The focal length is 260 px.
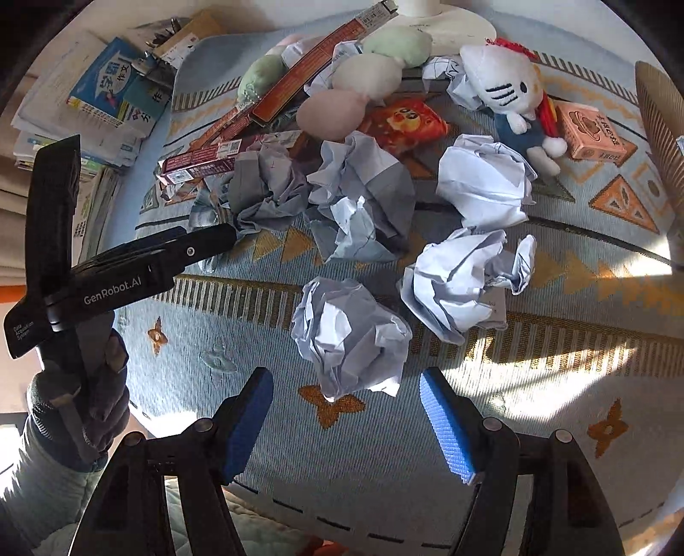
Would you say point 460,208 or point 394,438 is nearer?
point 460,208

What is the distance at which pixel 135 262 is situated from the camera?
0.103 meters

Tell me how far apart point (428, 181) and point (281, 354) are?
0.152 metres

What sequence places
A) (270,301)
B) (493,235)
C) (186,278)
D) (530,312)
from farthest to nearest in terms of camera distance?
(186,278)
(270,301)
(530,312)
(493,235)

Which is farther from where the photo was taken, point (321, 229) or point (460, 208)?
point (321, 229)

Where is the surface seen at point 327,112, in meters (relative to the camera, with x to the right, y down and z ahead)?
(-0.010, -0.114, 0.131)

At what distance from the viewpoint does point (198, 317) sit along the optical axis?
0.211m

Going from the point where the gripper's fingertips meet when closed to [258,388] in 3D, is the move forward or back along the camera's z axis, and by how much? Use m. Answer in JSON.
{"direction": "back", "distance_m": 0.034}

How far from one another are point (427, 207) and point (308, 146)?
89 mm

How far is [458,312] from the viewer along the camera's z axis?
0.105 meters

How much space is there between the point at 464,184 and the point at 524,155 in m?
0.055

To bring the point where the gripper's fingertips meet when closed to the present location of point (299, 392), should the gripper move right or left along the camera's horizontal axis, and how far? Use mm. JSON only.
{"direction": "left", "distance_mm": 31}

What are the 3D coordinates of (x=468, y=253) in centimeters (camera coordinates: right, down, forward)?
(5.0, -1.9, 9.8)

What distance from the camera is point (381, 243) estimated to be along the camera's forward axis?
12.2 centimetres

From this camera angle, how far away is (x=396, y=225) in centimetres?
12.5

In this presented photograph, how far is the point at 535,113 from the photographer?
89mm

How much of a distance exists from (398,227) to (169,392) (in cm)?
26.8

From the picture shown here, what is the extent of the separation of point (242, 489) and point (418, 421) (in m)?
0.175

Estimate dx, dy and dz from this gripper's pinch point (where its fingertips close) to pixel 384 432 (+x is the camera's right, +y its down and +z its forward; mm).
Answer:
(24, 45, 19)

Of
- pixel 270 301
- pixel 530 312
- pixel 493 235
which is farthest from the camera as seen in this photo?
pixel 270 301

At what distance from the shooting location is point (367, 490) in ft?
0.483

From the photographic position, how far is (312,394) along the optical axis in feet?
0.548

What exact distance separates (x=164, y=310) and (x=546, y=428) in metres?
0.342

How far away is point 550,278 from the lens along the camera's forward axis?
0.121m

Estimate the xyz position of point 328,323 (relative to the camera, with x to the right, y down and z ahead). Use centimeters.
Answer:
(-0.7, 1.0, 11.6)

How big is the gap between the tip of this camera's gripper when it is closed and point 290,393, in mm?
64

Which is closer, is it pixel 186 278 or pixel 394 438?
pixel 394 438
